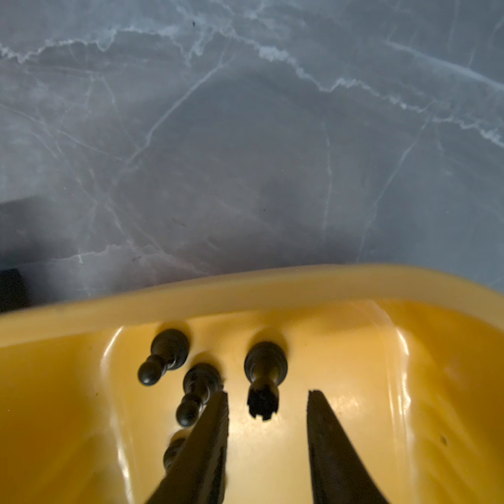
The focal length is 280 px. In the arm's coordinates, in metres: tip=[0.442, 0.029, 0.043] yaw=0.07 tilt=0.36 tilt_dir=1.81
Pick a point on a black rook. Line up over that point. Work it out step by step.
Black rook: pixel (264, 375)
Going straight down, the gripper lands at: (263, 405)
Offset right in the picture ≈ 0.000 m
Offset up in the picture ≈ 0.005 m
Picture right, in the arm's axes = (cos(yaw), sin(yaw)) = (cos(0.07), sin(0.07)) = (0.998, 0.070)
Picture up, in the arm's axes = (-sin(yaw), cos(yaw)) = (-0.070, 0.998)
Move = offset right × picture right + offset up × picture up = 0.000 × (0.998, 0.070) + 0.005 × (-0.070, 0.998) = (0.000, 0.005) m
Target = tip + move = (0.442, 0.029) + (0.000, 0.005) = (0.442, 0.034) m
Length of the move = √(0.000² + 0.005²) = 0.005 m
Lined up before the move (within 0.02 m)? 0.005 < 0.02, so yes
